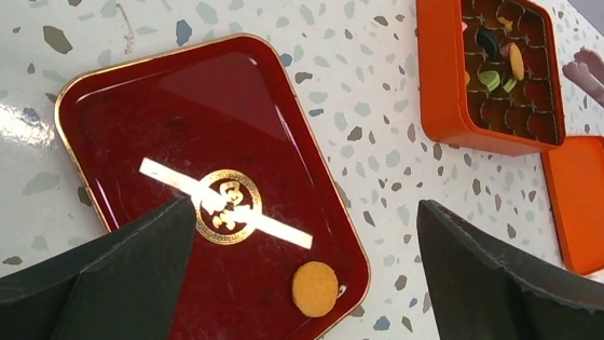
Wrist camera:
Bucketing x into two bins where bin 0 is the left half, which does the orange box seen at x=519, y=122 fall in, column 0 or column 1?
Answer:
column 1
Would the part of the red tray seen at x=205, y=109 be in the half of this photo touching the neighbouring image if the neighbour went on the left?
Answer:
yes
